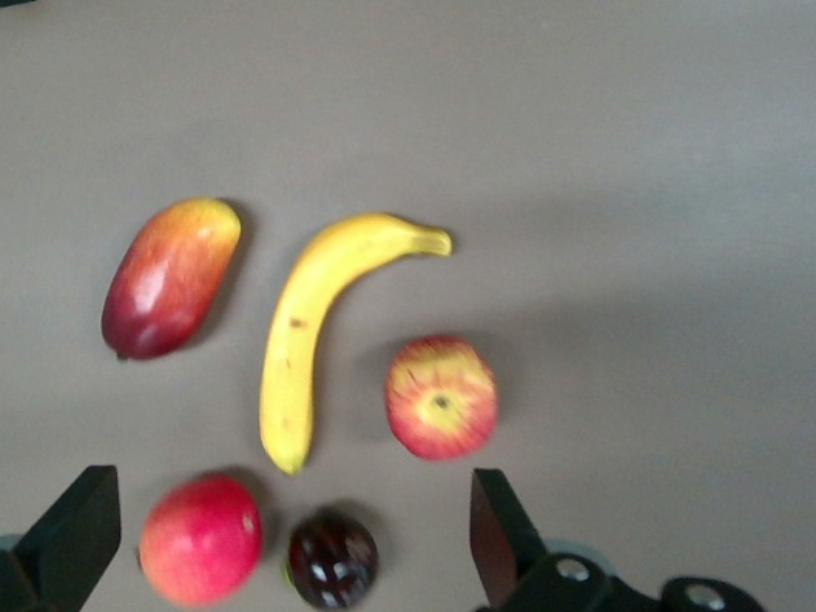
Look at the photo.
The real-world distance between the yellow banana near <304, 321> and the dark plum-like fruit near <330, 558> is approximately 15 centimetres.
The real-world distance between the plain red round fruit near <201, 538> and the red-yellow mango near <168, 278> is approximately 16 centimetres.
Measured across, the red-yellow mango comes to 6 centimetres.
End to end, the red-yellow mango spans about 12 centimetres.
The width of the plain red round fruit near <201, 538> is 8 centimetres.
The distance from the camera to the dark plum-like fruit near <330, 558> is 37 centimetres.
